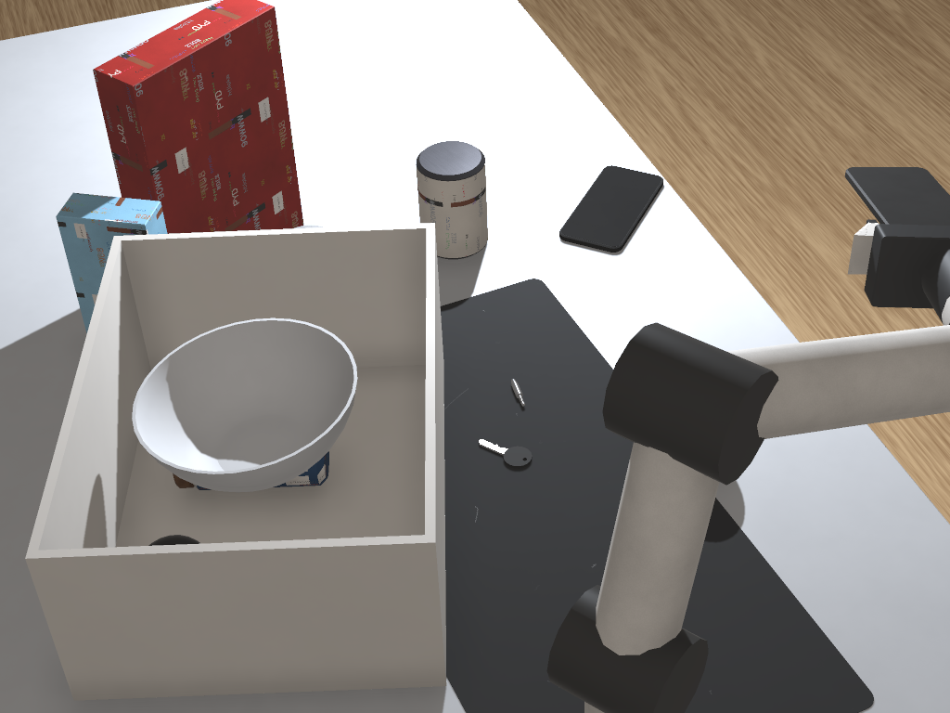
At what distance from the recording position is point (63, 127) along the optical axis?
6.140 feet

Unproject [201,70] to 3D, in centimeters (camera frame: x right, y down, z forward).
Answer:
(-26.7, -28.0, 146.5)

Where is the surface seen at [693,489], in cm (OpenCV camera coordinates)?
(13.2, 8.0, 90.5)

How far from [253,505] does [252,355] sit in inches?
5.37

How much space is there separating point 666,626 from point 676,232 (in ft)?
2.554

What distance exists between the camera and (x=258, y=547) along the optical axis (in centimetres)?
109.4

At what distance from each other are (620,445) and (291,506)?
0.311 meters

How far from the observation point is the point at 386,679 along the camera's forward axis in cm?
119.4

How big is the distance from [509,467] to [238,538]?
256 mm

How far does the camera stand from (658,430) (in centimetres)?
88.5

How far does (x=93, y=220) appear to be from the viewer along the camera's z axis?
1414mm

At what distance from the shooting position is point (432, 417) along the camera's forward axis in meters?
1.193

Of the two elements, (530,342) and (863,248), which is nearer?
(863,248)

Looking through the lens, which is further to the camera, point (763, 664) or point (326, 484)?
point (326, 484)

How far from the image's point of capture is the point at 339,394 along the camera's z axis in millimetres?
1312

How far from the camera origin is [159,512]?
1355mm

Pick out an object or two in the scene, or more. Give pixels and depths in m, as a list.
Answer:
- bowl (247, 404): 1.353 m
- phone (611, 209): 1.683 m

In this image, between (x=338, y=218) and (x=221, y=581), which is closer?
(x=221, y=581)
